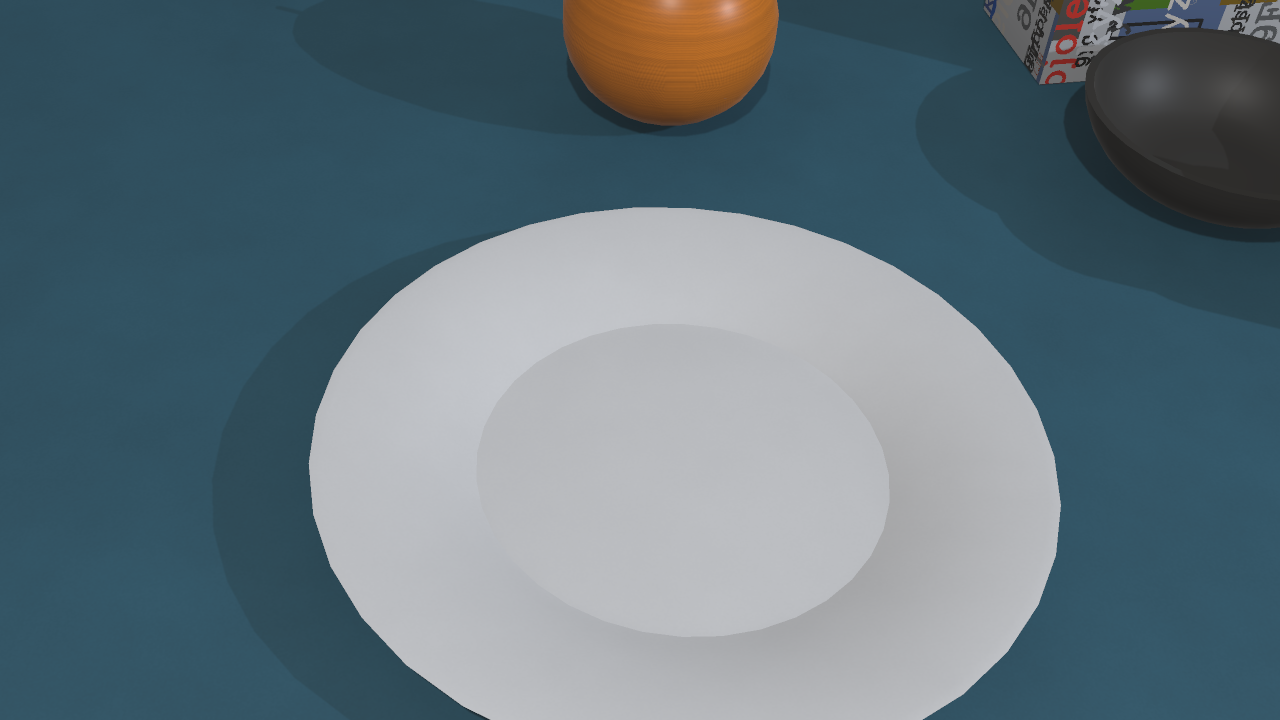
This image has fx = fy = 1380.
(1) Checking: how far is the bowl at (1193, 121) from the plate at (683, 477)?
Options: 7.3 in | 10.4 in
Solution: 10.4 in
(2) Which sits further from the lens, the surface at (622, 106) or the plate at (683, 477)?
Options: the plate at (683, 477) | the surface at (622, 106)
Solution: the surface at (622, 106)
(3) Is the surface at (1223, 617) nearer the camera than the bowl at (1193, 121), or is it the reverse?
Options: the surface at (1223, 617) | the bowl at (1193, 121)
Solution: the surface at (1223, 617)
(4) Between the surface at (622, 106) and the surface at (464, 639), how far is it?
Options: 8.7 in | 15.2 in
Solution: 8.7 in
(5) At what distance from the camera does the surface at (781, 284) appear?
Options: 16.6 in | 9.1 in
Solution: 16.6 in
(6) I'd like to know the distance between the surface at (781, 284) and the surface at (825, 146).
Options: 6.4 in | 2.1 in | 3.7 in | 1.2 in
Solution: 3.7 in
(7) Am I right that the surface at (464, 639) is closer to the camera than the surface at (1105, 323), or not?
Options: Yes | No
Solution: Yes
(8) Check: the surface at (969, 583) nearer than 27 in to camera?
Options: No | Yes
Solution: Yes
